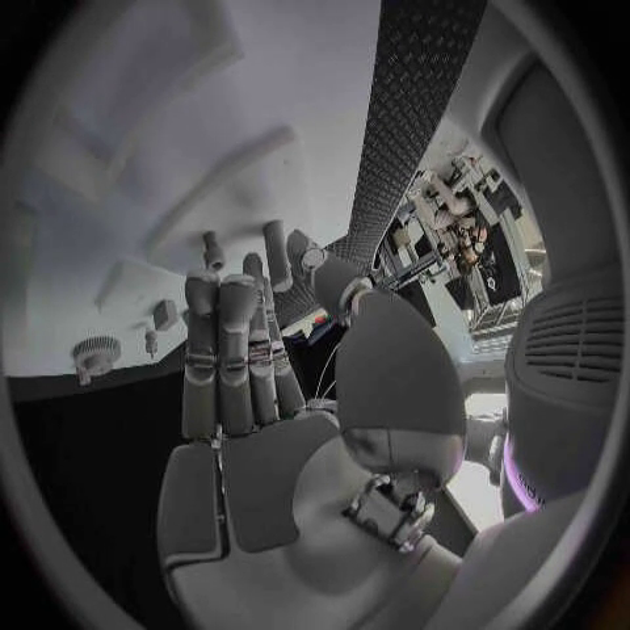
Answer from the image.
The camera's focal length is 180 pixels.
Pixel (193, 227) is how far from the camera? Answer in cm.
9.1
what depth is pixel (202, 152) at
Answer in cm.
6.1
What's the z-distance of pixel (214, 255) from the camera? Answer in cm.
9.7
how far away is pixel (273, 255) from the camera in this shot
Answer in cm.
12.1
